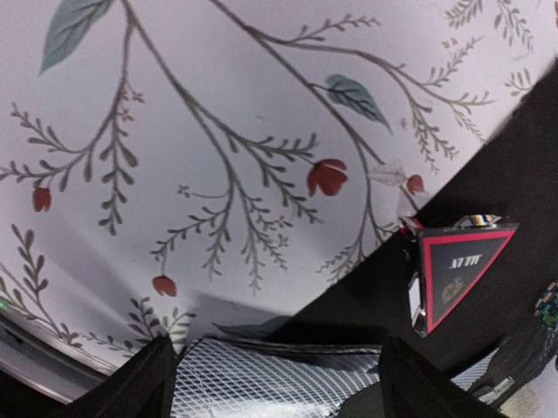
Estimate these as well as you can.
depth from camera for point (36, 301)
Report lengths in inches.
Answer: The camera is 2.9 inches from point (36, 301).
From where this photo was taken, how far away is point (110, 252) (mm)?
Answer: 73 millimeters.
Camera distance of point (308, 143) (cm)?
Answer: About 7.4 centimeters from the camera.
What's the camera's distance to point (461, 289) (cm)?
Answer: The depth is 10.7 centimeters.
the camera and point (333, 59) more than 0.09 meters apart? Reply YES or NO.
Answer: NO
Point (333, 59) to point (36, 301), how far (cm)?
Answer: Around 11.7 centimeters, point to point.
